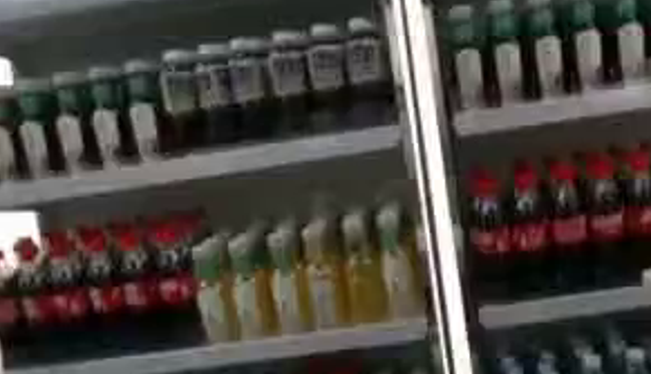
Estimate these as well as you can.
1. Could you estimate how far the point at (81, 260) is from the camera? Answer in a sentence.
In this image, the depth of the point at (81, 260) is roughly 59.6 inches.
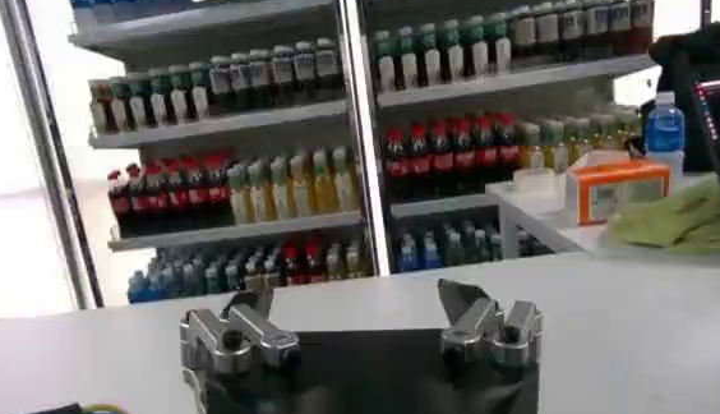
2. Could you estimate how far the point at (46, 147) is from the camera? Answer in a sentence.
In this image, the depth of the point at (46, 147) is roughly 79.8 inches.
